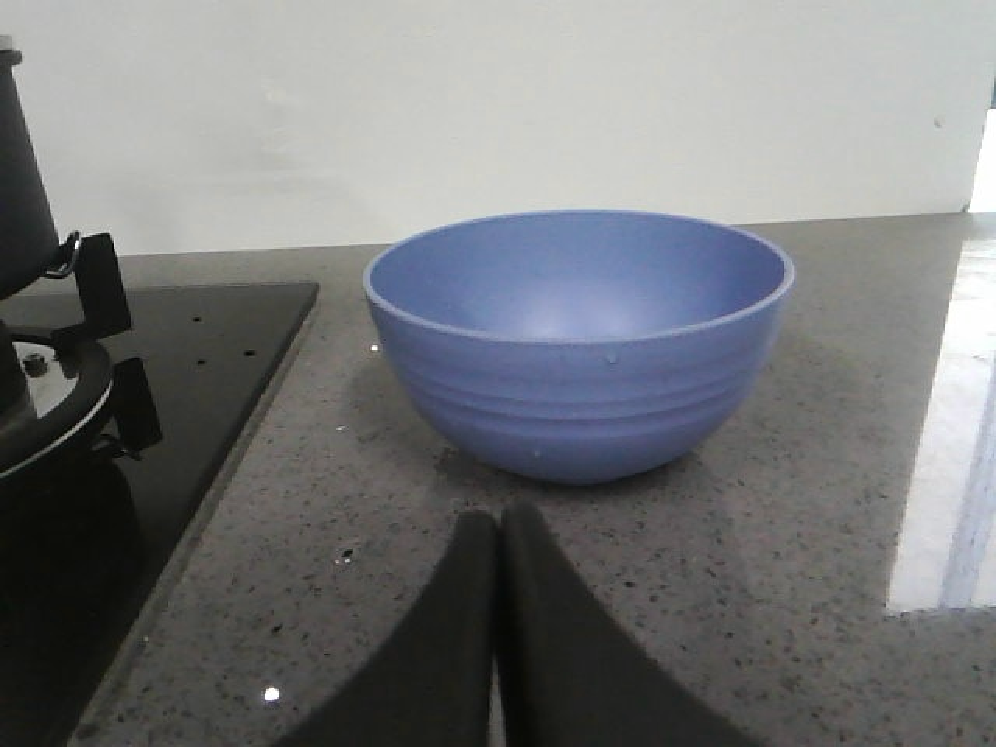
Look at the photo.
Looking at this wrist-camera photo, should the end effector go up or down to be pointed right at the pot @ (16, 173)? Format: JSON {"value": "up"}
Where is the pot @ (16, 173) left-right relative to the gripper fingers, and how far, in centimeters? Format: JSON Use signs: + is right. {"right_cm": -18.3}
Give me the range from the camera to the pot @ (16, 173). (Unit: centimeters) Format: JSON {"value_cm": 29.2}
